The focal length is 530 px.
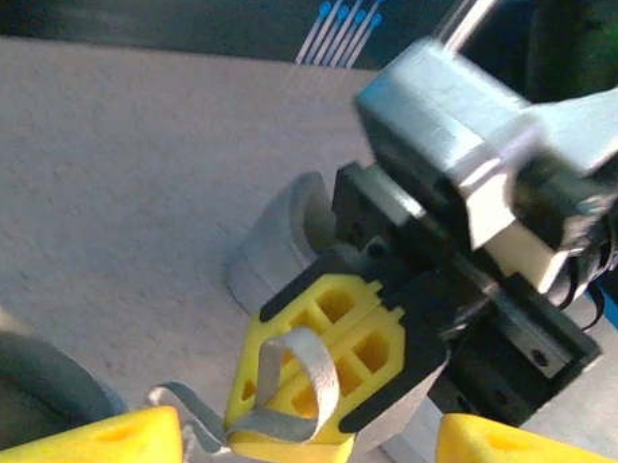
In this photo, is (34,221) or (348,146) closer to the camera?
(34,221)

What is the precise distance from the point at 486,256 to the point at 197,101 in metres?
0.47

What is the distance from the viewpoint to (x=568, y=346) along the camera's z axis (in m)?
0.15

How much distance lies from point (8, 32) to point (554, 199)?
0.55 meters

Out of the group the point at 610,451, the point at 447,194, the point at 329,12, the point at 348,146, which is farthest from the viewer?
the point at 329,12

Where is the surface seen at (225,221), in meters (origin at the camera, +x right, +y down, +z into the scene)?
(-0.076, -0.009, 0.479)

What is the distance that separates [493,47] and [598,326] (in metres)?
0.47

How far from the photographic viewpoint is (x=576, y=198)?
0.11 m

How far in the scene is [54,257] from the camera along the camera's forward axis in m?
0.37

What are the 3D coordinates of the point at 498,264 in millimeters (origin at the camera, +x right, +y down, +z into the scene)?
(60, 11, 167)

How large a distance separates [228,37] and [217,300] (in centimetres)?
38.3

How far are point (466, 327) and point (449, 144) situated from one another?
6.8cm

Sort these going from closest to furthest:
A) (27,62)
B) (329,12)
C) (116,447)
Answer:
1. (116,447)
2. (27,62)
3. (329,12)

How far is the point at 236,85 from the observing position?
641 millimetres

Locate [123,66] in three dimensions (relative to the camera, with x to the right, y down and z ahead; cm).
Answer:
(-19.7, -17.4, 55.5)

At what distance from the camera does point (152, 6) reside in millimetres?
565

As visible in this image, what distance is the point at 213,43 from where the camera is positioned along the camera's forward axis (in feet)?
2.13

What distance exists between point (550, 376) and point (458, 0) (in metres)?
0.83

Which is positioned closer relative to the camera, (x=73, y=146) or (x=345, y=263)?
(x=345, y=263)

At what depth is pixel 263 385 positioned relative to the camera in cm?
15.2

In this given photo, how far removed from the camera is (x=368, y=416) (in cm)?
14.7

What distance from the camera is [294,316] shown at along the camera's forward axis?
165mm

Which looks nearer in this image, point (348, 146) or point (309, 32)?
point (348, 146)
